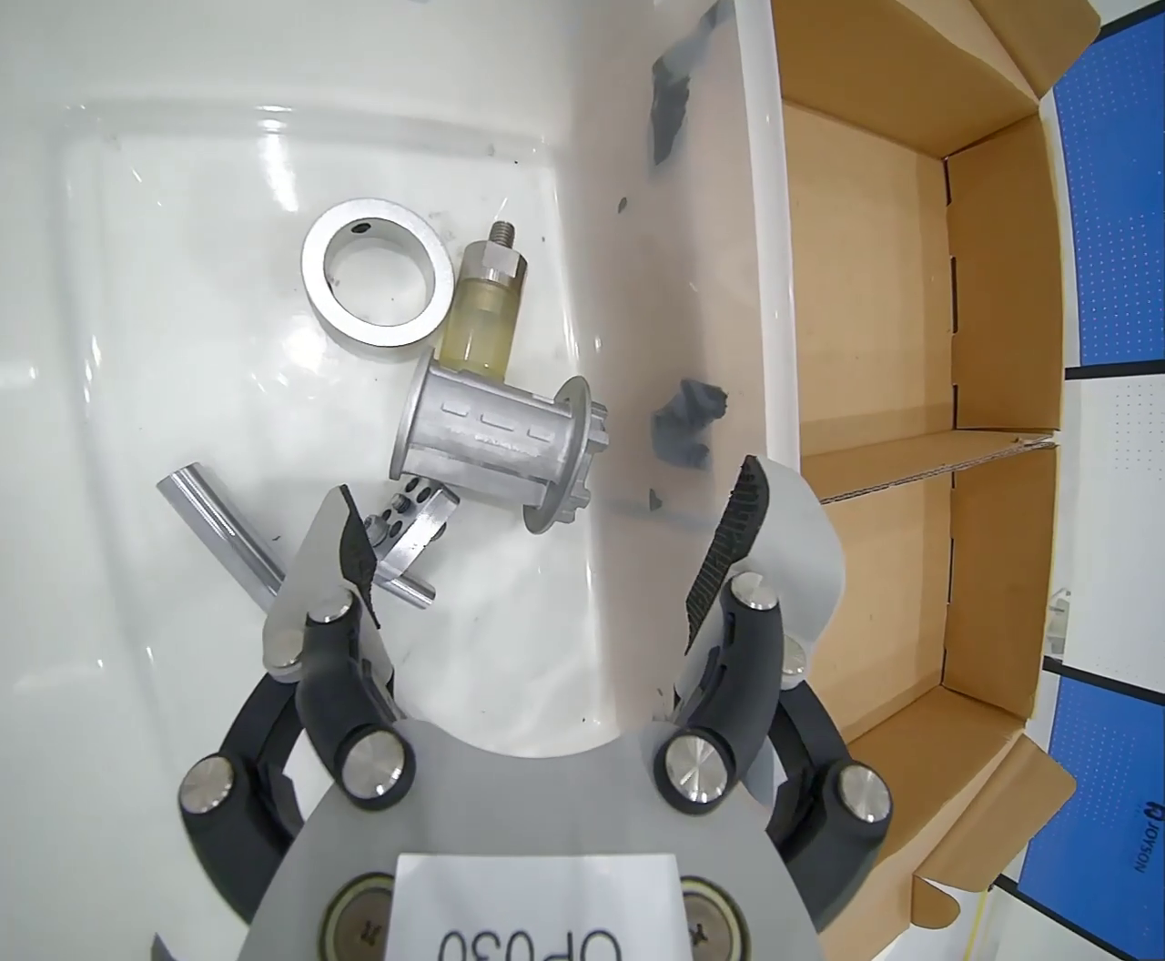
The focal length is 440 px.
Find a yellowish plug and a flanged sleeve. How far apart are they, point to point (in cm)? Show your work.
Yellowish plug: pixel (481, 308), depth ≈ 15.3 cm
Flanged sleeve: pixel (497, 440), depth ≈ 14.0 cm
Difference in the image plane ≈ 4.7 cm
Depth difference = 15.3 - 14.0 = 1.3 cm
Distance = √(difference in the image plane² + depth difference²) = √(4.7² + 1.3²) = 4.9 cm
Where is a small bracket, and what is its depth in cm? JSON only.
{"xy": [414, 524], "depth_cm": 14.7}
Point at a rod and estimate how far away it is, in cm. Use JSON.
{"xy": [217, 524], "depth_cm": 13.8}
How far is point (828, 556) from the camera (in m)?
0.088
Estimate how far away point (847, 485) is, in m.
0.191
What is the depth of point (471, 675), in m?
0.184
